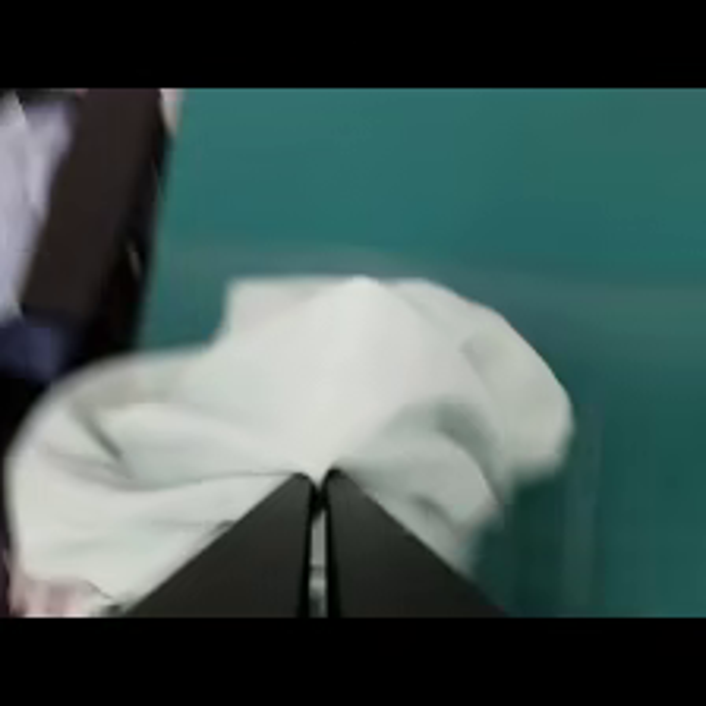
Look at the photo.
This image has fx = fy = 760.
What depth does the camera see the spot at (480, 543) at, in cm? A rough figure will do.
Approx. 43 centimeters

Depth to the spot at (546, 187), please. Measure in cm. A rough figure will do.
Approx. 51 centimeters

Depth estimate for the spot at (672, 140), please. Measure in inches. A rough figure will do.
Approx. 20 inches

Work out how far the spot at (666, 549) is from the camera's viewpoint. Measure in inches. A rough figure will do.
Approx. 16 inches

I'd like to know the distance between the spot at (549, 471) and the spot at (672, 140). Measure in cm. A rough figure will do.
Approx. 25 centimeters

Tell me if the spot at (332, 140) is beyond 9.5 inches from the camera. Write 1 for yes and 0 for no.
1

